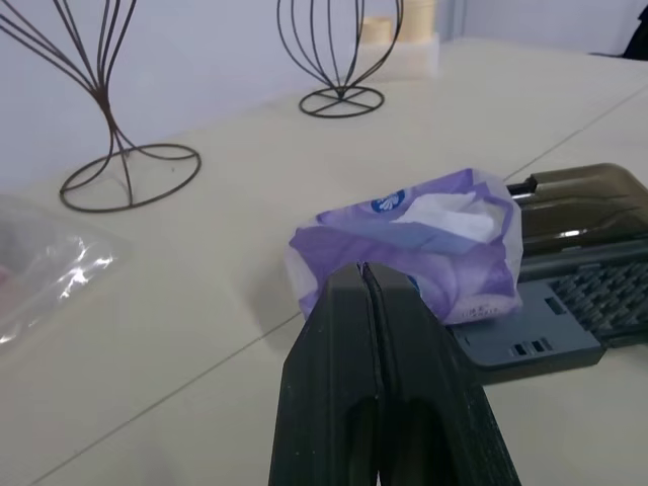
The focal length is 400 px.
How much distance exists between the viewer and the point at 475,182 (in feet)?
0.781

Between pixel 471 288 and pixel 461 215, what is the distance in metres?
0.040

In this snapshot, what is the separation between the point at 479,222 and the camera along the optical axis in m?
0.212

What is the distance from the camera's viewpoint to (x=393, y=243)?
223 mm

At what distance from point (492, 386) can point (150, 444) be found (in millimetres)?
191

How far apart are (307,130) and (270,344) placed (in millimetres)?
333

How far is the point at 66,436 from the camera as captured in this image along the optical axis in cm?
22.2

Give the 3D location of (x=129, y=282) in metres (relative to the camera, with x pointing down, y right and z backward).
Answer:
(0.031, -0.156, -0.316)

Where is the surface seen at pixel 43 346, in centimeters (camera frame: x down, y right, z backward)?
(7.2, -19.7, -27.5)

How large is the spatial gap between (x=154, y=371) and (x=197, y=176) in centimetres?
25.1

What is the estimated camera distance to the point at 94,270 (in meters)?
0.329

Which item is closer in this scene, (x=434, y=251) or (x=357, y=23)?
(x=434, y=251)

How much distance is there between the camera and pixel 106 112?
0.420 meters

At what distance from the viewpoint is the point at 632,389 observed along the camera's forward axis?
212 mm

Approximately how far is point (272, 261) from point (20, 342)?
186 millimetres

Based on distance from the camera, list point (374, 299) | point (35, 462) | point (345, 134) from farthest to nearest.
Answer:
point (345, 134) > point (35, 462) > point (374, 299)

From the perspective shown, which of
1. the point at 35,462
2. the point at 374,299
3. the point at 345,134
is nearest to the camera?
the point at 374,299

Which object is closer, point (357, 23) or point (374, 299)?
point (374, 299)

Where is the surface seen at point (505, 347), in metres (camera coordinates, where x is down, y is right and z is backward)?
(0.059, 0.102, -0.225)

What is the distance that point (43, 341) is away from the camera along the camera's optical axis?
0.277 metres

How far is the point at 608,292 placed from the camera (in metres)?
0.246

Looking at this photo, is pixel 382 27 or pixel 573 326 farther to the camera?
pixel 382 27

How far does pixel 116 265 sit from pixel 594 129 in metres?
0.516
